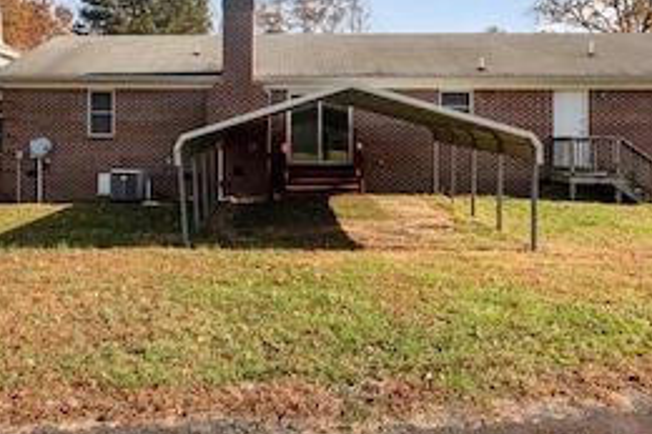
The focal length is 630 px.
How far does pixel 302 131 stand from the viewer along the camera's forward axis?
1672 centimetres

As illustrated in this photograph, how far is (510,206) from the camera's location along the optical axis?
15906 millimetres

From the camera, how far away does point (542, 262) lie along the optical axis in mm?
9766

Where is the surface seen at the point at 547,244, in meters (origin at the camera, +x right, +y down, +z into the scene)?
(3.53, 0.34, 11.23)

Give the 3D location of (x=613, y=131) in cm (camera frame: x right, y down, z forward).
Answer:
(742, -243, 1790)

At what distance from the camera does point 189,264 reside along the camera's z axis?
9109 millimetres

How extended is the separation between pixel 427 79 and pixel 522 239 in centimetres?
692

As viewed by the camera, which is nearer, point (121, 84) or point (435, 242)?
point (435, 242)

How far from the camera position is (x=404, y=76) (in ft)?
56.6

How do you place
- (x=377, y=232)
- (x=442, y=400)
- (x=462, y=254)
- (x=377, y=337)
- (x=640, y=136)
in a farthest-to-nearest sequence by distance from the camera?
(x=640, y=136)
(x=377, y=232)
(x=462, y=254)
(x=377, y=337)
(x=442, y=400)

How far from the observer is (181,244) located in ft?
35.1

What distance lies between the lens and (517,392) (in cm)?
524

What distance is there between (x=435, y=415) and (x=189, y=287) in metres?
3.93

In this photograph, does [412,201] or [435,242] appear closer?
[435,242]

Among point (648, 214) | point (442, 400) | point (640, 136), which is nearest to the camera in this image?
point (442, 400)

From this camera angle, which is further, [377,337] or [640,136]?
[640,136]

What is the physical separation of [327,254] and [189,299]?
3.13 meters

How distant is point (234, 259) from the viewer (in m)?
9.52

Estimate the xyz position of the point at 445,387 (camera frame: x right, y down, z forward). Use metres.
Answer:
(0.84, 1.24, 5.23)

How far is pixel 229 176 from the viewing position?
54.8 ft

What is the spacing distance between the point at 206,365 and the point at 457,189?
13.7m

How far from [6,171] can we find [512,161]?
46.4 ft
